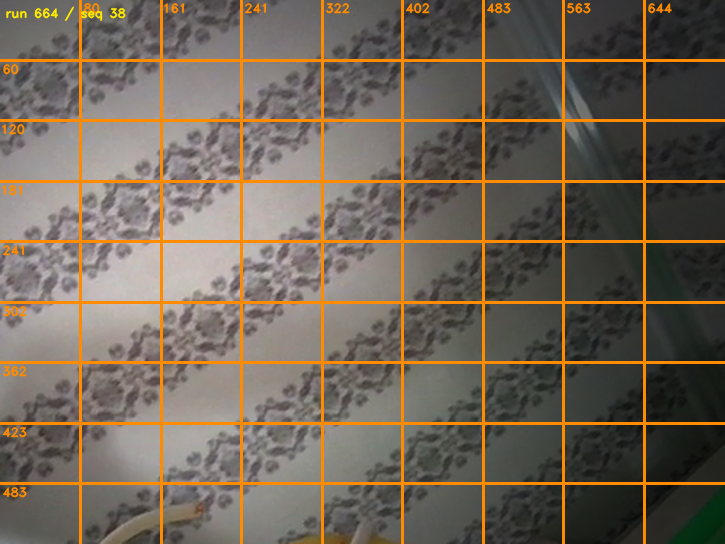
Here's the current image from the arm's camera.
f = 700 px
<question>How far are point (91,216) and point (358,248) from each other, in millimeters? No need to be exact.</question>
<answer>272</answer>
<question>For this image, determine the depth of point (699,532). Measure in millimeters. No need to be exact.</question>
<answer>628</answer>
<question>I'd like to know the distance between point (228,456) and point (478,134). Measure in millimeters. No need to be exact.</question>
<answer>447</answer>
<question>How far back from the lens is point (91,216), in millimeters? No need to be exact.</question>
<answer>655</answer>
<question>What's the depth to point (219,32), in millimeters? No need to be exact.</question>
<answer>695</answer>
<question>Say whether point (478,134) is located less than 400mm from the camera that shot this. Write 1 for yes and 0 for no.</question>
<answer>0</answer>
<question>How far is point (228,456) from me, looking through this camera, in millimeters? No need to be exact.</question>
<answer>705</answer>
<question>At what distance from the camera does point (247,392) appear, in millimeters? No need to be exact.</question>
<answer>712</answer>
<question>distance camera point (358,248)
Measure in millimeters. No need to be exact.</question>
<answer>753</answer>
